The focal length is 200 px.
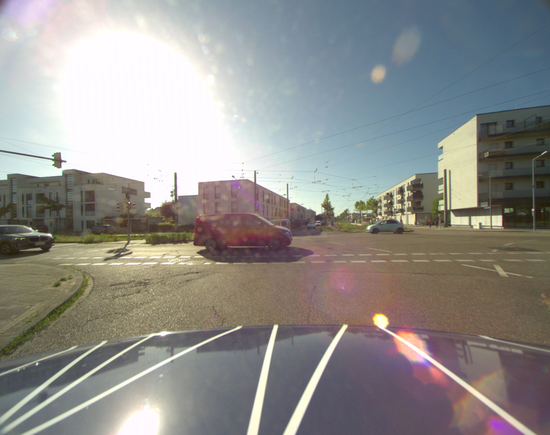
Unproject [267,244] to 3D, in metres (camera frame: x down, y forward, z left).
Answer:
(1.33, 10.06, 0.42)

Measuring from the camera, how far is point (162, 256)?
1004 centimetres

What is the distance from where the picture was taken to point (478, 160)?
29670 millimetres

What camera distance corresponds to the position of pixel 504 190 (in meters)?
28.6

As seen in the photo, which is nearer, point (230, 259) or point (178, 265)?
point (178, 265)

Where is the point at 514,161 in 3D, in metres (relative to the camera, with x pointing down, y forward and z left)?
(-7.65, 28.48, -32.84)

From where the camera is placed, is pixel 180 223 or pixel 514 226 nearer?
pixel 514 226

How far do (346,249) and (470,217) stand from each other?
3757 cm

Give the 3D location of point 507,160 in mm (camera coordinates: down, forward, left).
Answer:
(-7813, 28511, -32014)

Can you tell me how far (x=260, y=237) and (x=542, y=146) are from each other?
41545 millimetres

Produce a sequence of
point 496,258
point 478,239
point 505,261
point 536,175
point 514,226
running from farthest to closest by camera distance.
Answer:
1. point 514,226
2. point 536,175
3. point 478,239
4. point 496,258
5. point 505,261

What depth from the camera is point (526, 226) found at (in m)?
26.6

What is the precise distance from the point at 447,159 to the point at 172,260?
47.6m

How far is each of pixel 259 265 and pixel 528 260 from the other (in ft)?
30.4

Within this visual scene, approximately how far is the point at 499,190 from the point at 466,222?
828cm

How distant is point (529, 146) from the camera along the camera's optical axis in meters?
27.9

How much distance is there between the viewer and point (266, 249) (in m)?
11.3

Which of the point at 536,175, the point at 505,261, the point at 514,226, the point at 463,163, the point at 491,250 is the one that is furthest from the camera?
the point at 463,163

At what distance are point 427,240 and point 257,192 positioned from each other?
32258mm

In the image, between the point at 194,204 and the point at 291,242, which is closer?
the point at 291,242

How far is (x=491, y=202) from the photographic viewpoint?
27674 mm

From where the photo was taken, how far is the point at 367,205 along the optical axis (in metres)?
64.3

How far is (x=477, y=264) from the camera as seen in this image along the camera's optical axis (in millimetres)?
6616
